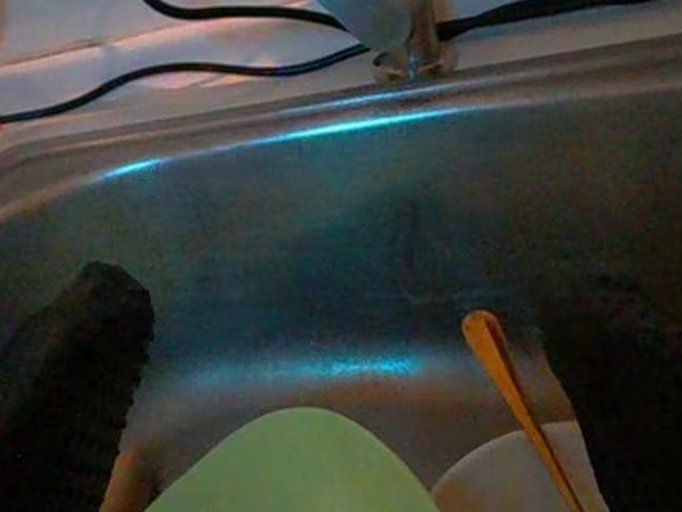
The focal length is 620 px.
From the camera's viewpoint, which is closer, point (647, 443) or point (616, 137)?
point (647, 443)

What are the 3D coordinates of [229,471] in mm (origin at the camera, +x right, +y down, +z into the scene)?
(-55, 106, 300)

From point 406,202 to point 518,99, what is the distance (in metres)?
0.075

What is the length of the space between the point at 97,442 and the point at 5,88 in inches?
16.74

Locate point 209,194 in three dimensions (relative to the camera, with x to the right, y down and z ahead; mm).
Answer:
(-73, -34, 340)

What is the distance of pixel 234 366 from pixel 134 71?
20.6cm

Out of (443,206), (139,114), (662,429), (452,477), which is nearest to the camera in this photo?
(662,429)

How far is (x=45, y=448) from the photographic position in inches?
2.62

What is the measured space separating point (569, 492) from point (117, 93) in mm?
356

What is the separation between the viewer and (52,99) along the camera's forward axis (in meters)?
0.420

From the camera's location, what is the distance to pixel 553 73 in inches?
12.00

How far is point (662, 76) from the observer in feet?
0.930

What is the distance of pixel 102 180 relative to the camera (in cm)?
33.6

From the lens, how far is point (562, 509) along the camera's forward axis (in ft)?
0.895

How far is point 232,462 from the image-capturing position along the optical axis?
0.993 ft

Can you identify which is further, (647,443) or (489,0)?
(489,0)

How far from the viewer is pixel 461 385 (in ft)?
1.130

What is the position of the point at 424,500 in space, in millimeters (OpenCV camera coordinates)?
(32, 96, 242)

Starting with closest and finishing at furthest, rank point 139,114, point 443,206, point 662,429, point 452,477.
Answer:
point 662,429, point 452,477, point 443,206, point 139,114

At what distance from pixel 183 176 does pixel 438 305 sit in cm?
16.1

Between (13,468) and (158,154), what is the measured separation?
0.965 feet

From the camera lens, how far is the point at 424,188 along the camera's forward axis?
32.2 centimetres

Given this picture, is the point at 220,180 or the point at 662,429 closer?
the point at 662,429
